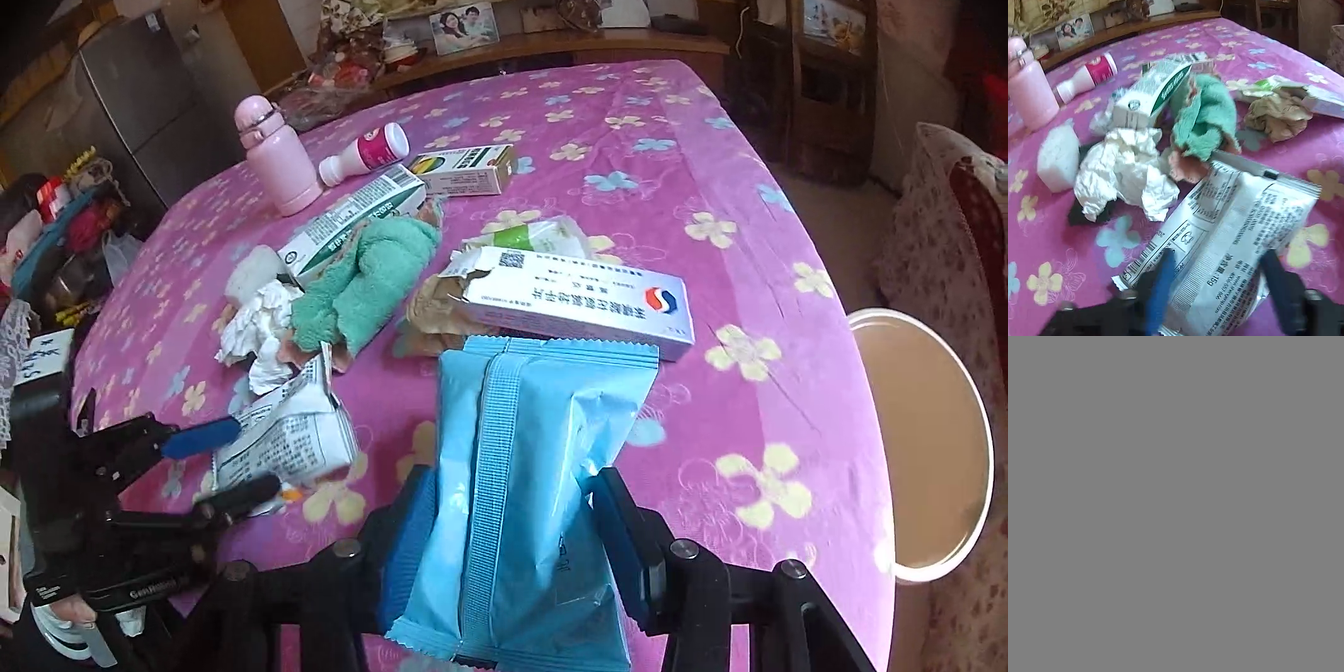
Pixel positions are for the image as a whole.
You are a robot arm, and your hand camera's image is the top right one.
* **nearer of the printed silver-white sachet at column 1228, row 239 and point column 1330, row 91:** printed silver-white sachet at column 1228, row 239
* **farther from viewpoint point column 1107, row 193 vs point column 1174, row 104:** point column 1174, row 104
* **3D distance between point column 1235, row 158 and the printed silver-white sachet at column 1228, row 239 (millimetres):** 61
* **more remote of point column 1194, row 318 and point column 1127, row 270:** point column 1127, row 270
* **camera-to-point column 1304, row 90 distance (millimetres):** 161
